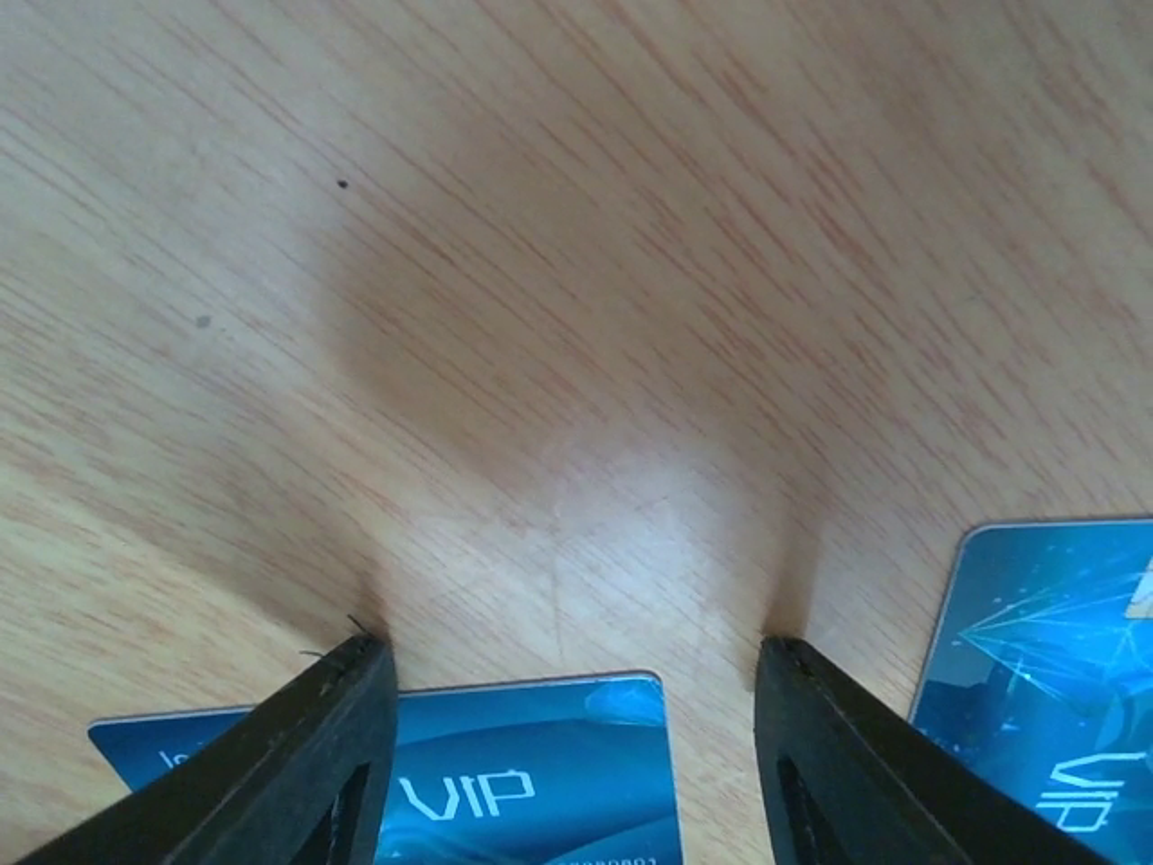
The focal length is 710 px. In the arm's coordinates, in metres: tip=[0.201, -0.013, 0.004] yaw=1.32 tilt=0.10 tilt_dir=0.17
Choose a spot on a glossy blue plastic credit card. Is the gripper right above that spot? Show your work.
Glossy blue plastic credit card: at (537, 773)
Spot straight below the gripper: (575, 671)
Gap right in the image: about -0.005 m
Gap up in the image: about -0.023 m
Image right, in the arm's axes = (cos(yaw), sin(yaw)) = (cos(1.32), sin(1.32)) = (0.248, 0.969)
Image up, in the arm's axes = (-sin(yaw), cos(yaw)) = (-0.969, 0.248)
Move = gap right * image right + gap up * image up = -0.005 * (0.248, 0.969) + (-0.023) * (-0.969, 0.248) = (0.021, -0.011) m
Goal = tip + move = (0.201, -0.013) + (0.021, -0.011) = (0.222, -0.024) m
Distance to move = sqrt(0.021^2 + (-0.011)^2) = 0.024 m
Lined up (within 0.02 m)? 0.024 >= 0.02, so no
